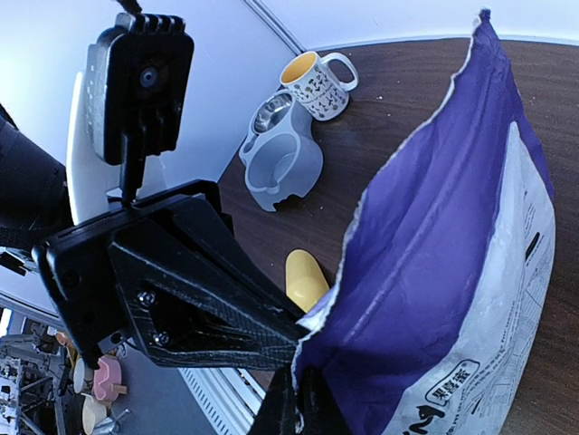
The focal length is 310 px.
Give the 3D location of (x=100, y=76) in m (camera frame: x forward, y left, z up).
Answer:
(0.078, 0.062, 0.044)

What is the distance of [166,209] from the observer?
11.8cm

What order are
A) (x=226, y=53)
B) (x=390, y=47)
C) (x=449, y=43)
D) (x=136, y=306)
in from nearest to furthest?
1. (x=136, y=306)
2. (x=449, y=43)
3. (x=390, y=47)
4. (x=226, y=53)

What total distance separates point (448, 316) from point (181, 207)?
107 mm

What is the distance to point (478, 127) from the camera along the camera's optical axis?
75 mm

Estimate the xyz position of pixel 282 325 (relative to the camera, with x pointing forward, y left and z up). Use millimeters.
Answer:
(89, 3, -33)

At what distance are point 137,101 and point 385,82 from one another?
54.8 centimetres

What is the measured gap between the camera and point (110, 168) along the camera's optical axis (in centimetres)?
11.6

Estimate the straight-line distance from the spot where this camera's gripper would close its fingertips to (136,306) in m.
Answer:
0.07

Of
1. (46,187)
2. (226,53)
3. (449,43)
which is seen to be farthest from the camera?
(226,53)

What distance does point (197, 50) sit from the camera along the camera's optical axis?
2.244 ft

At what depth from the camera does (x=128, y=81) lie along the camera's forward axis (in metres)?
0.08

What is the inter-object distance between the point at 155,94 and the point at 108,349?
0.11 m

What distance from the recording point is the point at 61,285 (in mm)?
87

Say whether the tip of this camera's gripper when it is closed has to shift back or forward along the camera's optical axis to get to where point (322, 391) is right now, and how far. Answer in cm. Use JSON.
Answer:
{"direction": "back", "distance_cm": 1.8}

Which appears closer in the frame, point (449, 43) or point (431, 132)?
point (431, 132)

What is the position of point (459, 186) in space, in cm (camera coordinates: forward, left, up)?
(7.6, -4.5, 0.8)

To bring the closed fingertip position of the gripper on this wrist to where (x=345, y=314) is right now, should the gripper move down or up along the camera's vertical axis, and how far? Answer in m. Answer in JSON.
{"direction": "up", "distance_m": 0.027}

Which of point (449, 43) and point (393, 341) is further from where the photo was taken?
point (449, 43)

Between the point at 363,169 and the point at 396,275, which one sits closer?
the point at 396,275

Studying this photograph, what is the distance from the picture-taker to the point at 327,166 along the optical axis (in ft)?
1.75

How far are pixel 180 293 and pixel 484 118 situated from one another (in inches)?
4.30

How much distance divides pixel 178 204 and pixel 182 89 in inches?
1.85

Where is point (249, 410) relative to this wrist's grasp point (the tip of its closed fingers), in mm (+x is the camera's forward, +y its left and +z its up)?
(312, 71, -245)

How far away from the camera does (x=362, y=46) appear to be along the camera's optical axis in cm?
64.9

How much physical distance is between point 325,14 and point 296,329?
0.79 meters

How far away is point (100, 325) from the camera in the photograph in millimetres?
106
